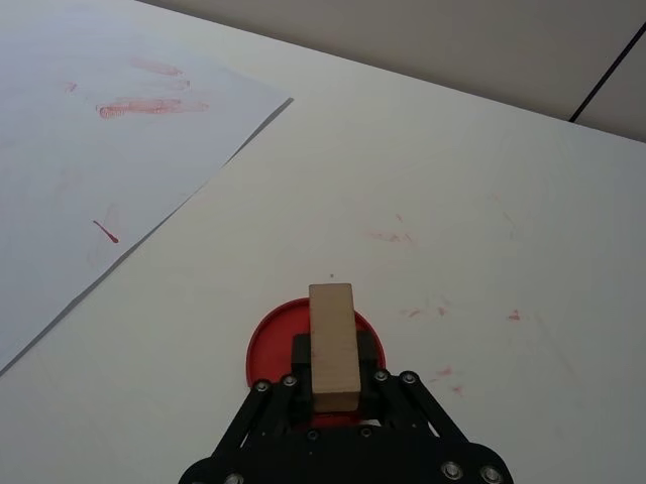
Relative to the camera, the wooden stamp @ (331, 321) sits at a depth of 0.16 m.
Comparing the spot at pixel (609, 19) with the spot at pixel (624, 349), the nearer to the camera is the spot at pixel (624, 349).
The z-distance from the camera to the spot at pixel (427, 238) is 0.25 m.
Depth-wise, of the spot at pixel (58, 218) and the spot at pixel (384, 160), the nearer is the spot at pixel (58, 218).
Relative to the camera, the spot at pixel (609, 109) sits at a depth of 0.34 m.
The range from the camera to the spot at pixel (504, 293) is 0.23 m.
